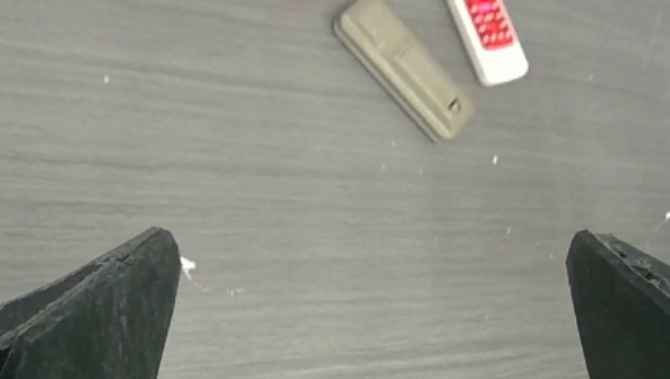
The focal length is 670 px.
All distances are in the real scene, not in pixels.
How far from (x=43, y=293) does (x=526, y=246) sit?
1.625ft

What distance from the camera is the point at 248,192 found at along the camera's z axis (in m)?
0.46

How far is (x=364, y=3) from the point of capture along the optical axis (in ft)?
1.72

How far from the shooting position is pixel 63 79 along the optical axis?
420mm

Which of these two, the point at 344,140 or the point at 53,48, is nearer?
the point at 53,48

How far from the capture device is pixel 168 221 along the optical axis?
1.403 feet

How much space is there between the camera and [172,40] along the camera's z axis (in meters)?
0.46

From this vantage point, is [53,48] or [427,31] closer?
[53,48]

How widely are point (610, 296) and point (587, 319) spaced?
17mm

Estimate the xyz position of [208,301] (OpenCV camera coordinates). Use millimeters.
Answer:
(-78, 70, 427)

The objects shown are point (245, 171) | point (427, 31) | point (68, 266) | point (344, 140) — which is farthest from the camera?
point (427, 31)

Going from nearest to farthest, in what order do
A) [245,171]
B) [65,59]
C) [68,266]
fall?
[68,266]
[65,59]
[245,171]

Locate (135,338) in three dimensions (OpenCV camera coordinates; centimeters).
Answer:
(-3.5, 2.6, 12.3)

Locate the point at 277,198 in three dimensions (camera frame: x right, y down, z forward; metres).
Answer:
(-0.039, 0.006, 0.464)

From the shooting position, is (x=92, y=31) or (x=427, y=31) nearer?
(x=92, y=31)

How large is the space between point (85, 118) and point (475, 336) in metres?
0.32

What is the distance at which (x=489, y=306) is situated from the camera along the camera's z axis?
0.52m

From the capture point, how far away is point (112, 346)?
11.3 centimetres

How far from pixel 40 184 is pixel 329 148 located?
0.631 feet

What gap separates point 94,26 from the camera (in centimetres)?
43.5

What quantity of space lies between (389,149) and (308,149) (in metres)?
0.07

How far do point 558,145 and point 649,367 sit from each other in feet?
1.74

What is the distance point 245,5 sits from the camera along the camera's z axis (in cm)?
48.9
